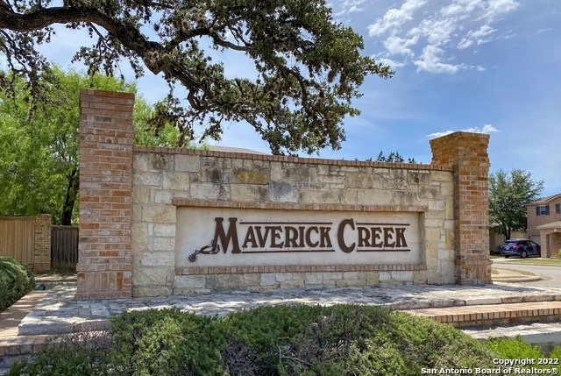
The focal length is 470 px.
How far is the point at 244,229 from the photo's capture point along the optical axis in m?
6.97

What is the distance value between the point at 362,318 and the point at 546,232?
3806 cm

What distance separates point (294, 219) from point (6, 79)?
10063 mm

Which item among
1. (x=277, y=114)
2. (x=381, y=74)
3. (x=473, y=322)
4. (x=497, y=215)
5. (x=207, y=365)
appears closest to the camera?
(x=207, y=365)

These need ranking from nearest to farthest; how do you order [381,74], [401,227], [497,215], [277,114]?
1. [401,227]
2. [381,74]
3. [277,114]
4. [497,215]

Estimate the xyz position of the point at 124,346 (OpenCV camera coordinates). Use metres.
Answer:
(-0.99, 1.01, 2.96)

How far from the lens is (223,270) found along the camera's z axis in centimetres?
676

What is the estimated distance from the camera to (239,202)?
6840 mm

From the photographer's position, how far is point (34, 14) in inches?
362

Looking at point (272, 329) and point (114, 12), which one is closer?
point (272, 329)

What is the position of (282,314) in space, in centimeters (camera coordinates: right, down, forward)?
(2, 93, 345)

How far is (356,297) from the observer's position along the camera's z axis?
631 cm

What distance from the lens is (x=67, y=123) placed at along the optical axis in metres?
18.0

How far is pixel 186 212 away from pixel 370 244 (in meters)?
3.03

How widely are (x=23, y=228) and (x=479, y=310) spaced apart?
17.1m

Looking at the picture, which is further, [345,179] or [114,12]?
[114,12]

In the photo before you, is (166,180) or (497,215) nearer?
(166,180)

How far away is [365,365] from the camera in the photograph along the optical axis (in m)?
3.07

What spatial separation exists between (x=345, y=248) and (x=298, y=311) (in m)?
4.08

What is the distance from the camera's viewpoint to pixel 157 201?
6.52m

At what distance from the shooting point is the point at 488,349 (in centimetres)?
356

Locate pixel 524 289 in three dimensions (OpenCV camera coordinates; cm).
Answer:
(390, 162, 745)

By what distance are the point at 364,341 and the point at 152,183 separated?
4189 mm
